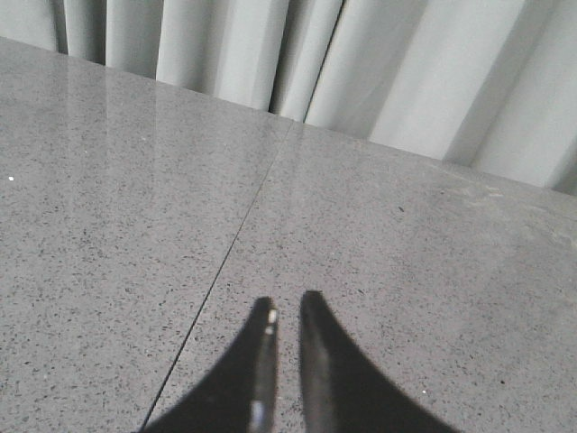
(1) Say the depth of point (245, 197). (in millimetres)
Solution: about 481 mm
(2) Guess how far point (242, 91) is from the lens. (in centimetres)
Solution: about 70 cm
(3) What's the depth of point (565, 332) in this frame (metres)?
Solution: about 0.41 m
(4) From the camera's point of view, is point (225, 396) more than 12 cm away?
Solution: no
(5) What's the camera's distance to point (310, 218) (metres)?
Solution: about 0.47 m
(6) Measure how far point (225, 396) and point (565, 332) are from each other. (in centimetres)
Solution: about 44 cm
